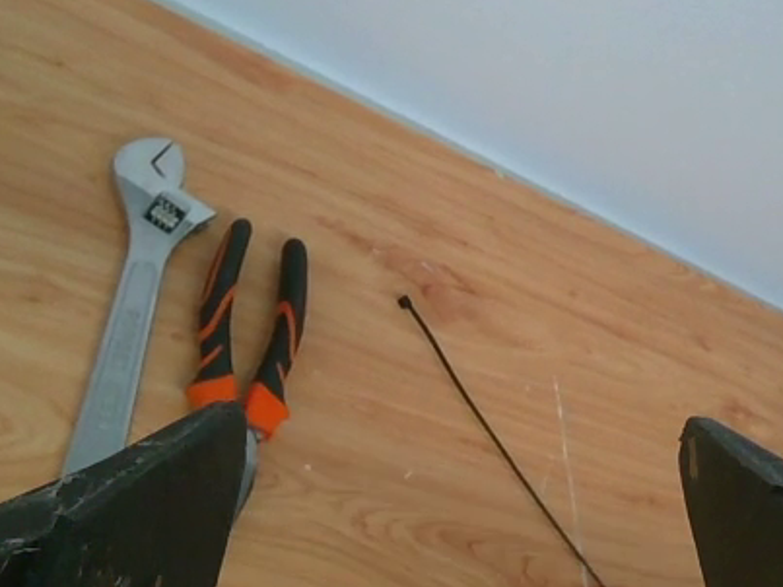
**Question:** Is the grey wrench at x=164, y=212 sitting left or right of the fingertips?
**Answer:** In this image, the grey wrench at x=164, y=212 sits on the gripper's left.

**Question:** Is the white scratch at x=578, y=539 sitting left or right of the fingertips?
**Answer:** In this image, the white scratch at x=578, y=539 sits on the gripper's right.

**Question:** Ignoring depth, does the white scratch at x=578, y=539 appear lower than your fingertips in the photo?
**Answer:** Yes.

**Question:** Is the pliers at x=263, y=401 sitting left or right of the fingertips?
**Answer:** In this image, the pliers at x=263, y=401 sits on the gripper's left.

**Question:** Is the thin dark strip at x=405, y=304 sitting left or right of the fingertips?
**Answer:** In this image, the thin dark strip at x=405, y=304 sits on the gripper's left.

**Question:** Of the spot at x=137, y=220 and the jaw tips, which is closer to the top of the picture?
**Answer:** The spot at x=137, y=220 is closer to the top edge than the jaw tips.

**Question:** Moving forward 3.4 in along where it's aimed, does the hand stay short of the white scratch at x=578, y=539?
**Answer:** yes

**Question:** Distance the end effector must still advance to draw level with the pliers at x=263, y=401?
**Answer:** Looking down the gripper's axis, the fingertips are behind the pliers at x=263, y=401 by 0.152 m.

